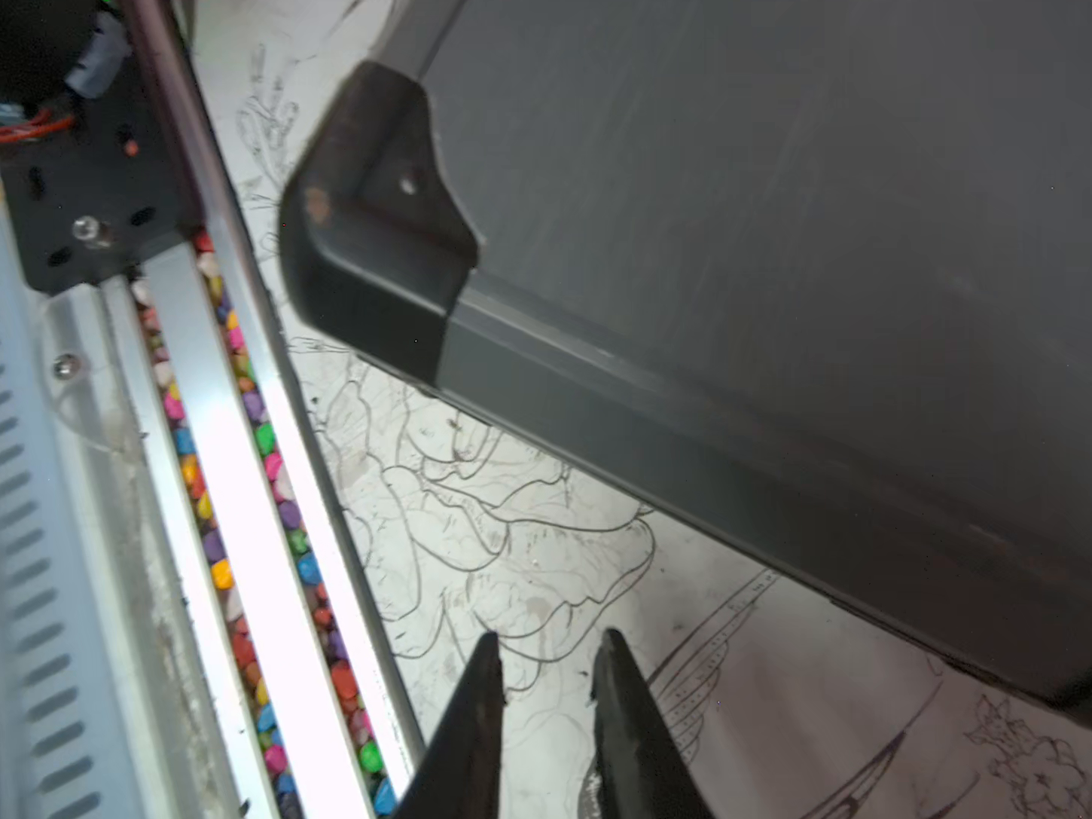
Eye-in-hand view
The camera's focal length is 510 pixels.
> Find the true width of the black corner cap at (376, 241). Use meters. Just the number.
0.040
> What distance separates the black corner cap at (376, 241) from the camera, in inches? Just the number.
3.7
